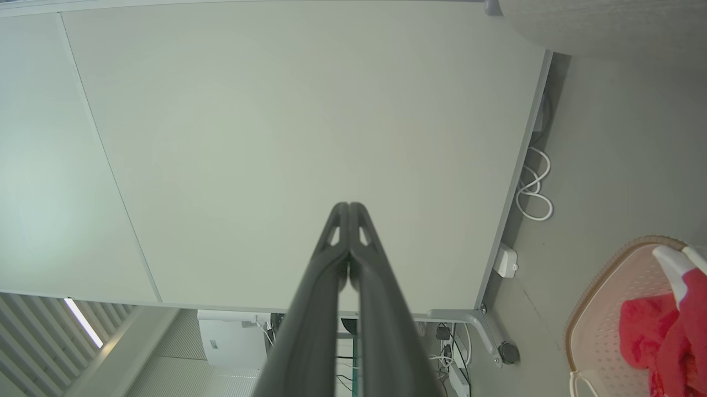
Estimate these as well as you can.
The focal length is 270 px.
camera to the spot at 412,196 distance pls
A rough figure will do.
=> Somewhere near 80 centimetres.
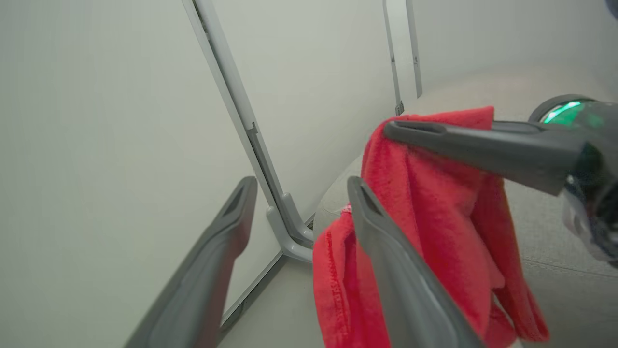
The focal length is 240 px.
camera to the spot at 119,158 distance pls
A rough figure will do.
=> Somewhere near 46 centimetres.
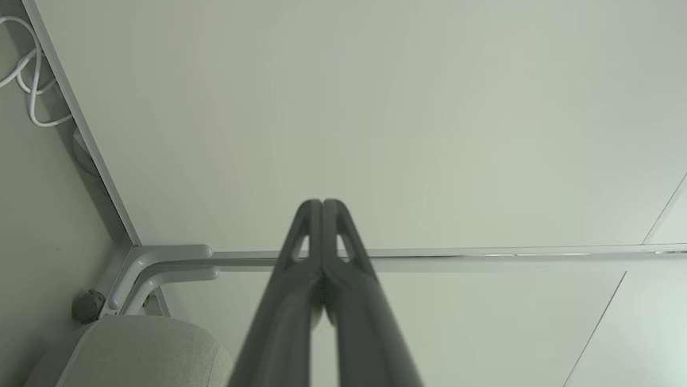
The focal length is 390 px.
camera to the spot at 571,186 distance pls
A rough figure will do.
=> Somewhere near 81 centimetres.
